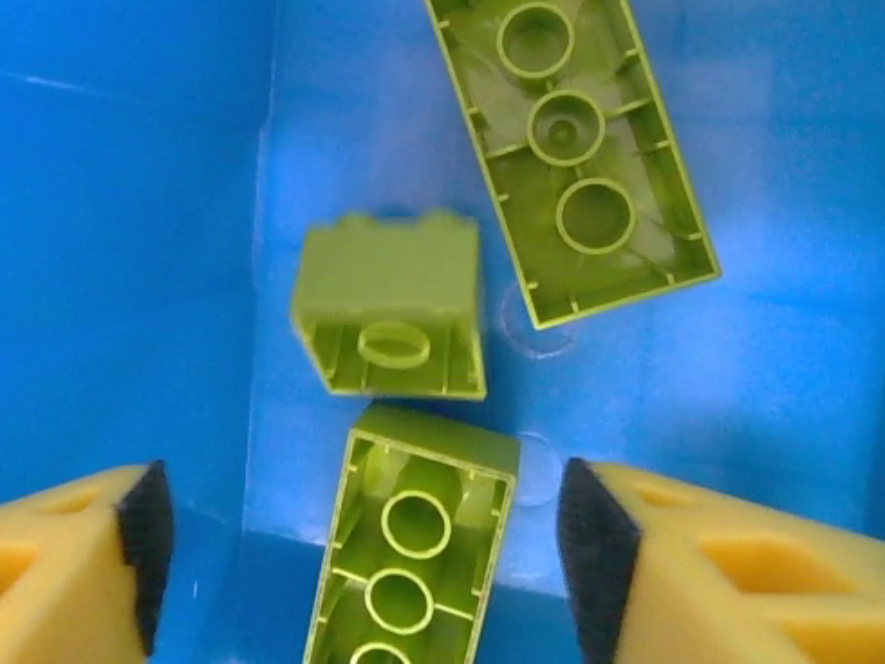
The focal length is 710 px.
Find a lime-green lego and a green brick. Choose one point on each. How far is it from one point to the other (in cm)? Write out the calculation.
Lime-green lego: pixel (551, 76), depth ≈ 12.3 cm
Green brick: pixel (383, 313), depth ≈ 11.9 cm
Offset in the image plane ≈ 5.0 cm
Depth offset = 12.3 - 11.9 = 0.4 cm
Straight-line distance = √(offset in the image plane² + depth offset²) = √(5.0² + 0.4²) = 5.0 cm
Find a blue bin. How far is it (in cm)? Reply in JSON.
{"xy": [111, 42], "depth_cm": 10.6}
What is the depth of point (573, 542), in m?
0.088
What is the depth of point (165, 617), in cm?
13.8
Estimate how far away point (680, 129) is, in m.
0.136
